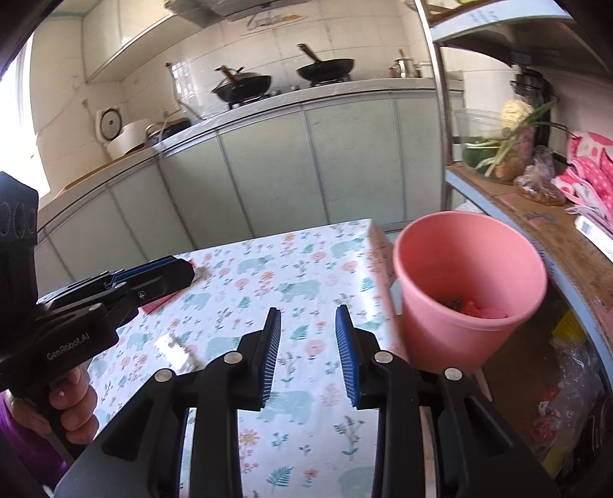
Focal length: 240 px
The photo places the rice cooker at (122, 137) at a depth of 95 centimetres.
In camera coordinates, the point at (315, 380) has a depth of 22 centimetres.
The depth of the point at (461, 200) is 104 centimetres.
